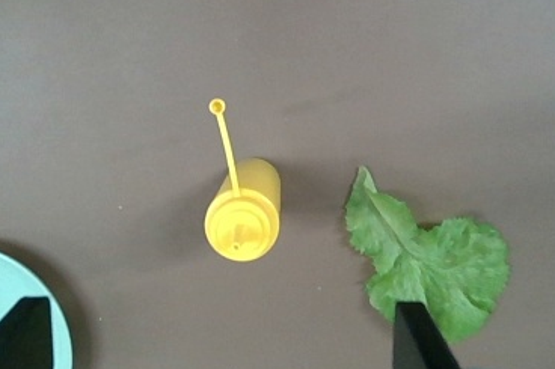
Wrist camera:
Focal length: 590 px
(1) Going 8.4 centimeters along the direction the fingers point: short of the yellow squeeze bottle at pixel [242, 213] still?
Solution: Yes
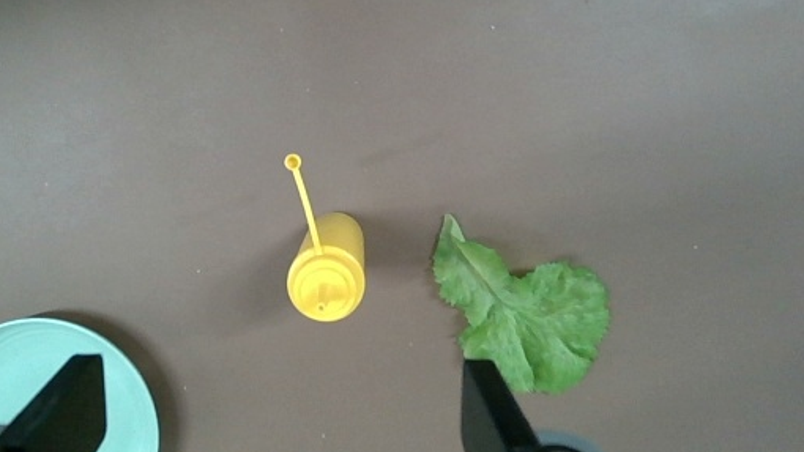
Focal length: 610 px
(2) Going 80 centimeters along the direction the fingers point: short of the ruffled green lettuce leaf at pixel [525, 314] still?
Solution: No
